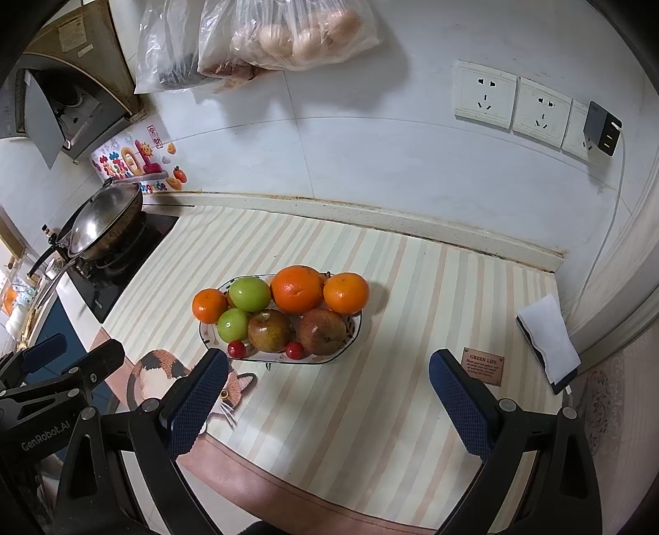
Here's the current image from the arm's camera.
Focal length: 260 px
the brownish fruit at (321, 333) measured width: 6.3 centimetres
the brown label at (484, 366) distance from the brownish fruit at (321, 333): 25.2 centimetres
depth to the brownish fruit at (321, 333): 32.6 centimetres
